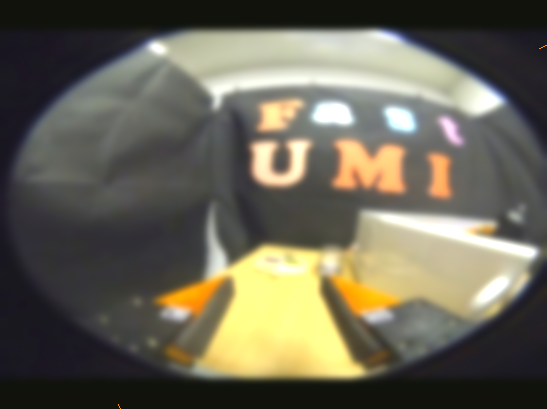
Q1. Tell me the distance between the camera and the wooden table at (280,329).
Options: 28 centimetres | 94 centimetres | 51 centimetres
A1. 28 centimetres

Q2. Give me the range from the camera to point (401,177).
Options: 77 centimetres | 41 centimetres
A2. 77 centimetres

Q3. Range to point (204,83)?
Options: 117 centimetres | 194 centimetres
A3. 117 centimetres

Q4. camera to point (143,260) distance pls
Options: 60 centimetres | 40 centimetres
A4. 60 centimetres

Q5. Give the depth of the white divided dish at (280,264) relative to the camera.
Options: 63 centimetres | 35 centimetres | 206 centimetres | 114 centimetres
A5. 63 centimetres

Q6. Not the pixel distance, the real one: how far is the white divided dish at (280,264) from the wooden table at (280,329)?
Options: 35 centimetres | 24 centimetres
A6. 35 centimetres

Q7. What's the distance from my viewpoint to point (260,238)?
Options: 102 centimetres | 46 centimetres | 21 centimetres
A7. 102 centimetres

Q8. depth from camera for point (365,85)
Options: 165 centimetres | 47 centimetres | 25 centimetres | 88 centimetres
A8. 88 centimetres

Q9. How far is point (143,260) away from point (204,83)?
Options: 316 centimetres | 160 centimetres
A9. 160 centimetres

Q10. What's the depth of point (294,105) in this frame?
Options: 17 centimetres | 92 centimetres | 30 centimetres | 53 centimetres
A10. 92 centimetres

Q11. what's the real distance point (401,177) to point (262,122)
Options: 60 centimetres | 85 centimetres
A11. 85 centimetres

